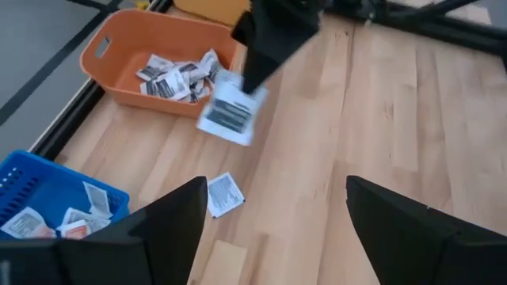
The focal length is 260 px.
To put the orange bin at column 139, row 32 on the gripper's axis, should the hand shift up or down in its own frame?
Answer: Up.
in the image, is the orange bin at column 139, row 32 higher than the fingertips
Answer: Yes.
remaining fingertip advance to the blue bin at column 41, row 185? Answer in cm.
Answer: 19.4 cm.
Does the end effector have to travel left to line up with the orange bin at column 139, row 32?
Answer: Yes.
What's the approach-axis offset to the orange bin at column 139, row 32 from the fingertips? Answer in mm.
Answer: 369 mm.
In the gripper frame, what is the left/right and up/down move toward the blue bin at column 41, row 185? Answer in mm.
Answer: 289 mm left; 107 mm down.
